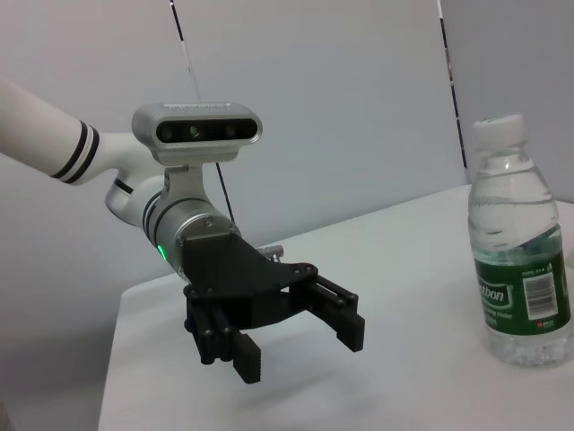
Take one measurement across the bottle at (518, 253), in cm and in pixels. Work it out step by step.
Real size ≈ 17.6 cm
Edge pixels: (497, 118), (536, 365)
Size in the image = √((536 − 497)² + (365 − 118)²) = 250 px
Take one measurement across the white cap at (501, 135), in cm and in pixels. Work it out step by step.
Real size ≈ 2.1 cm
Edge pixels: (497, 116), (504, 147)
Size in the image = √((504 − 497)² + (147 − 116)²) = 32 px
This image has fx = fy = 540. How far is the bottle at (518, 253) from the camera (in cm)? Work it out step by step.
Distance = focal length × real size / size in the image = 540 × 17.6 / 250 = 38.0 cm
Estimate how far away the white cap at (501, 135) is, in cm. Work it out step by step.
Distance = focal length × real size / size in the image = 540 × 2.1 / 32 = 35.4 cm
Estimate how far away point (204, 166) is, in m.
0.848
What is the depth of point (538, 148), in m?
0.737
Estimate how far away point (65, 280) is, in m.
0.813
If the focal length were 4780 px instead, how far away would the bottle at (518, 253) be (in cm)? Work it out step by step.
Distance = focal length × real size / size in the image = 4780 × 17.6 / 250 = 336.5 cm
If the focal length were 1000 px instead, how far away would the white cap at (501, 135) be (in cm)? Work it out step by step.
Distance = focal length × real size / size in the image = 1000 × 2.1 / 32 = 65.6 cm
